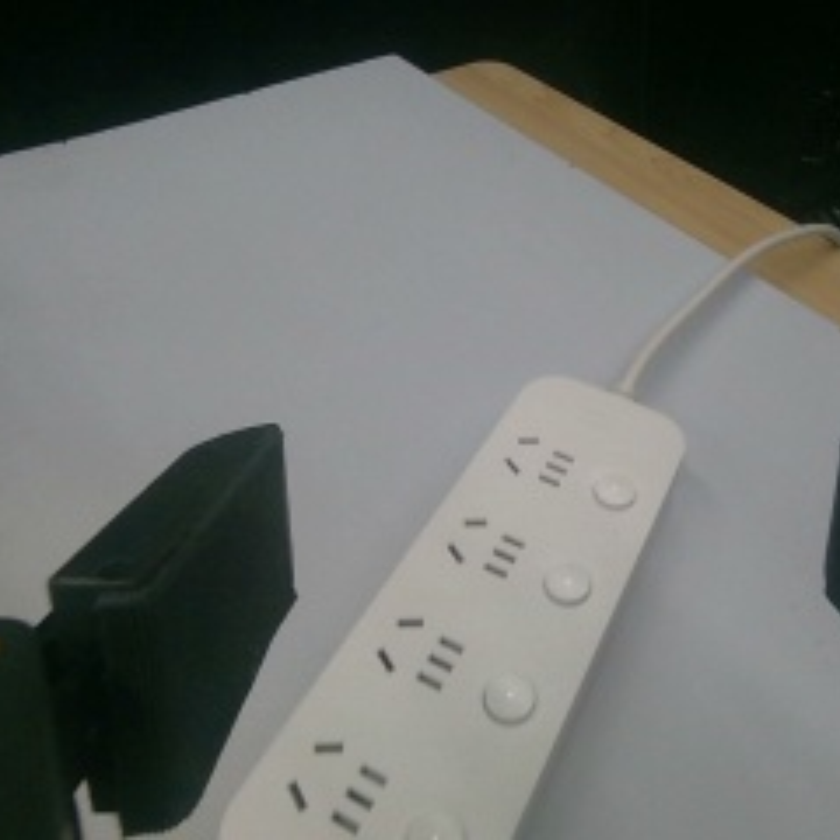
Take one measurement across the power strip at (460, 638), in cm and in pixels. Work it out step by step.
True size ≈ 6.6 cm
Opposite edges: (385, 586), (569, 713)
Apparent size = √((569 - 385)² + (713 - 586)²) = 224 px
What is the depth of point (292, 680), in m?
0.245
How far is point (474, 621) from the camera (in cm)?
22.9
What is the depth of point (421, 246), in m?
0.414
